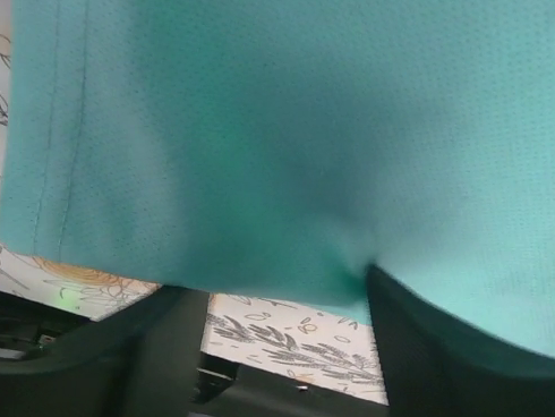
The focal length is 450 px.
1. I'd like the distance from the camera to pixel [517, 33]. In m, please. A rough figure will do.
~0.08m
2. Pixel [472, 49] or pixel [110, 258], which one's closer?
pixel [472, 49]
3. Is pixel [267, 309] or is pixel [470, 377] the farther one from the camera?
pixel [267, 309]
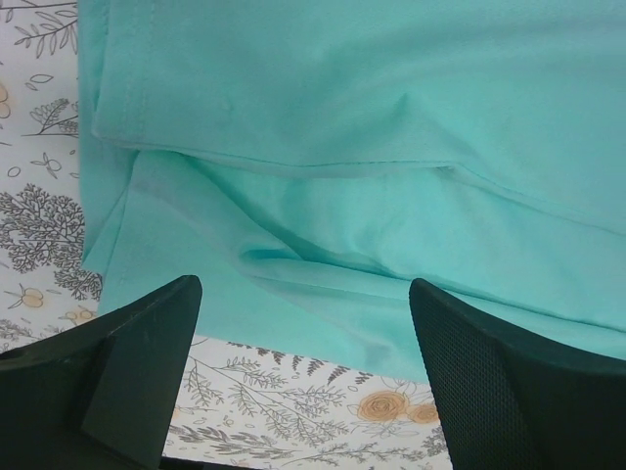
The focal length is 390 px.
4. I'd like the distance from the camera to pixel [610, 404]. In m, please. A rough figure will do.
~0.05m
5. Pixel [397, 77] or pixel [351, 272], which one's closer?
pixel [397, 77]
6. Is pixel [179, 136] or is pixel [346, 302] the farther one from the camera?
pixel [346, 302]
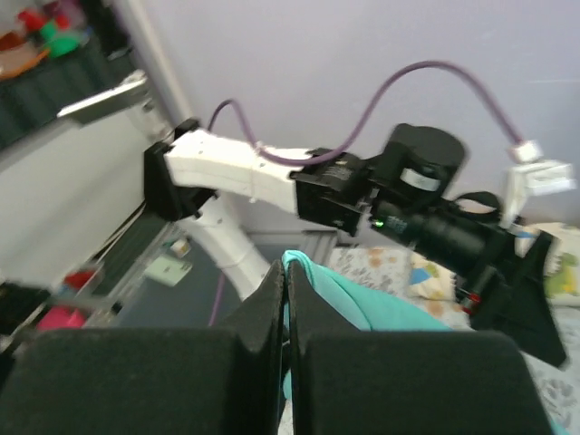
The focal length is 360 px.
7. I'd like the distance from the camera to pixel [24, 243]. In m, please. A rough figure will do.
~2.13m
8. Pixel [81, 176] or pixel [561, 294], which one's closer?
pixel [561, 294]
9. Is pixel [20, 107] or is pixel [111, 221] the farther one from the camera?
pixel [111, 221]
